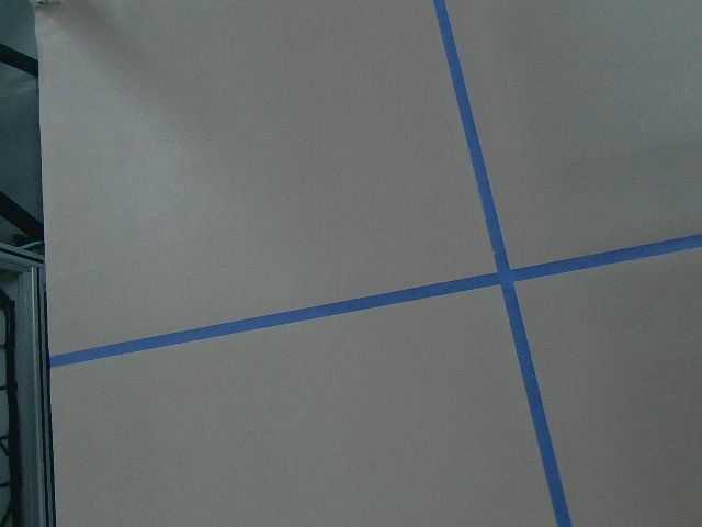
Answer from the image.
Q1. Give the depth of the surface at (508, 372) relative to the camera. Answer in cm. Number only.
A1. 39.5

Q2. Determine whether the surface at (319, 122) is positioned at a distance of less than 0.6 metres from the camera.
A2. yes

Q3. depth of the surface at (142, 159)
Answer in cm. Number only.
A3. 48.0

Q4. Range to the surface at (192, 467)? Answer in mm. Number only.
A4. 418

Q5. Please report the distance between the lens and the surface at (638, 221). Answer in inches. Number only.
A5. 15.9

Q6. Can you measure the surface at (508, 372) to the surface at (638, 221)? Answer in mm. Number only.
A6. 159

